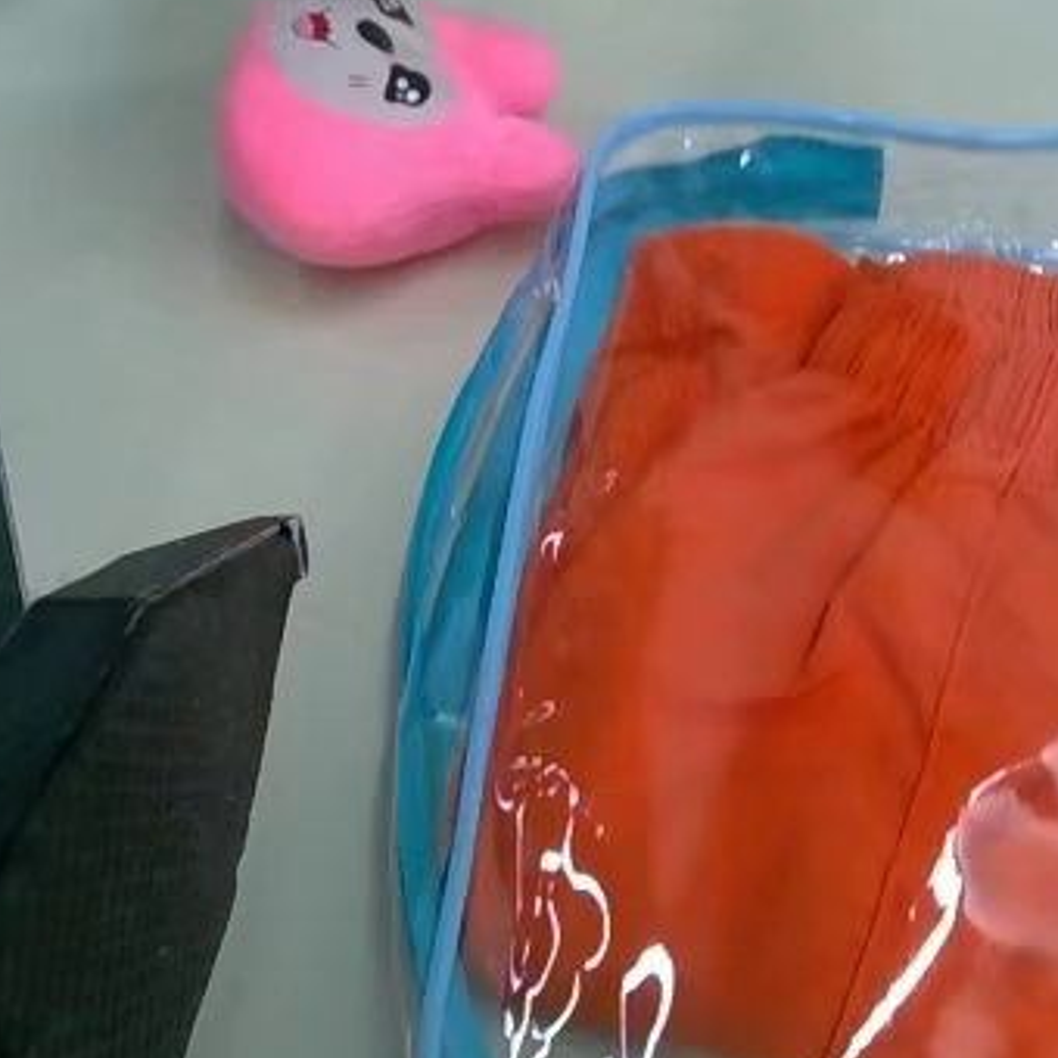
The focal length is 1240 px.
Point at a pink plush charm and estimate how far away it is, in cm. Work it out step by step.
Position in the image: (381, 135)
Endpoints: (225, 129), (552, 129)
Span in the image = 552 − 225 = 327 px
True span ≈ 7.9 cm
Distance from the camera = focal length × true span ÷ span in the image = 1240 × 7.9 ÷ 327 = 30.0 cm
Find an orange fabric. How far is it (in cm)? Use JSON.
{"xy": [844, 714], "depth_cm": 20.5}
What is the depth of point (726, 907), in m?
0.189
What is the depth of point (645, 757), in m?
0.201
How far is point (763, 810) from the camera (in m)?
0.196
